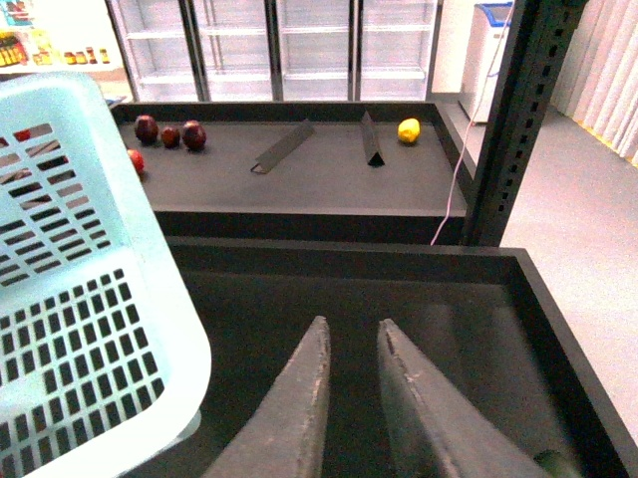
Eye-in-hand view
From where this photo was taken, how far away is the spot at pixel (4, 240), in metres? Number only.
0.350
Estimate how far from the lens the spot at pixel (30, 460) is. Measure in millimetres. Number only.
310
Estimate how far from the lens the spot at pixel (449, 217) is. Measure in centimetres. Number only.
78.8
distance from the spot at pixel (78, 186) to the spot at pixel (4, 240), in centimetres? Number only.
7.7
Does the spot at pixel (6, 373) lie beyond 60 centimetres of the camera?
nope
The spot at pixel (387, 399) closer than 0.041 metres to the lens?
nope
